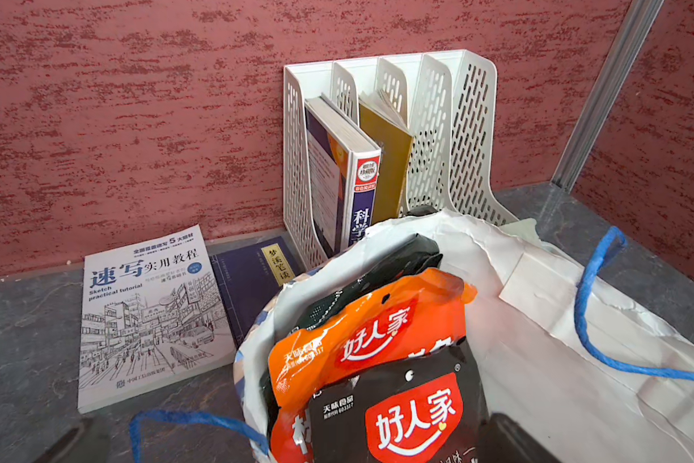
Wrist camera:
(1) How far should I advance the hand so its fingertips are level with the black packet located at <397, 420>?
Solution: 5.3 inches.
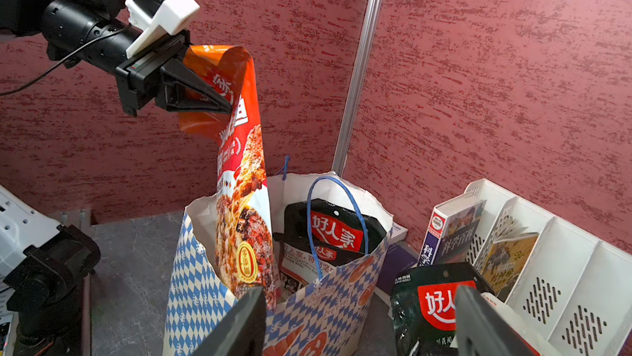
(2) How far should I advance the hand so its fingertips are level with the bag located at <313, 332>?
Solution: 6.1 inches.
